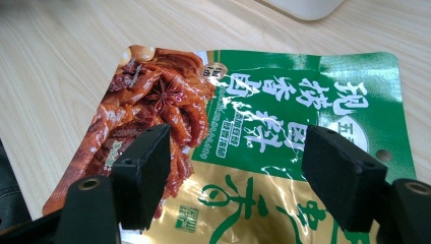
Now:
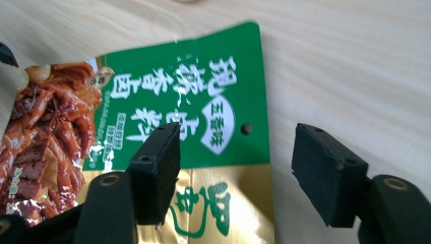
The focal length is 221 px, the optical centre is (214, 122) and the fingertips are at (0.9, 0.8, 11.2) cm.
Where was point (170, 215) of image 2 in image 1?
[290, 227]
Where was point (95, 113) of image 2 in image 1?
[207, 104]
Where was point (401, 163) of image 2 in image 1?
out of view
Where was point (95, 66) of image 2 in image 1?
[205, 59]
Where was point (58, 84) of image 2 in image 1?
[166, 68]
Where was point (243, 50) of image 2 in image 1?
[373, 78]
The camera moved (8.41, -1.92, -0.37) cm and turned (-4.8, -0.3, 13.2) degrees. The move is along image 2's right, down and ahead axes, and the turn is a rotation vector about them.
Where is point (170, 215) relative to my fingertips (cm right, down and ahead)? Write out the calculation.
Same point in image 1: (290, 227)
Lens distortion: small
With the camera's turn undone = (290, 227) rotated by (4.8, 0.3, -13.2) degrees = (308, 186)
Parallax in x = 308 - 170 = 138 px
Pixels from centre = 308 - 214 = 94 px
Depth = (focal length * move right - pixels from centre * move ahead) / parallax = (221 * 8.41 - 94 * (-0.37)) / 138 = (1858.61 - (-34.78)) / 138 = 1893.39 / 138 = 13.7 cm
Right of the camera = (x - centre x) * depth / focal length = (170 - 214) * 13.7 / 221 = -2.7 cm
Down from the camera = (y - centre y) * depth / focal length = (215 - 122) * 13.7 / 221 = 5.8 cm
Offset = (right, down, depth) - fingertips = (-2.7, 5.8, 13.7) - (0.9, 0.8, 11.2) = (-3.6, 5.0, 2.5) cm
Would closing now pinch that exact spot? no
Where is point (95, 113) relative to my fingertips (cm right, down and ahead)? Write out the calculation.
Same point in image 1: (207, 104)
Lens distortion: small
With the camera's turn undone = (207, 104) rotated by (4.8, 0.3, -13.2) degrees = (202, 87)
Parallax in x = 202 - 95 = 107 px
Pixels from centre = 202 - 214 = -12 px
Depth = (focal length * move right - pixels from centre * move ahead) / parallax = (221 * 8.41 - (-12) * (-0.37)) / 107 = (1858.61 - 4.44) / 107 = 1854.17 / 107 = 17.3 cm
Right of the camera = (x - centre x) * depth / focal length = (95 - 214) * 17.3 / 221 = -9.3 cm
Down from the camera = (y - centre y) * depth / focal length = (113 - 122) * 17.3 / 221 = -0.7 cm
Offset = (right, down, depth) - fingertips = (-9.3, -0.7, 17.3) - (0.9, 0.8, 11.2) = (-10.2, -1.5, 6.1) cm
Would closing now pinch that exact spot? no
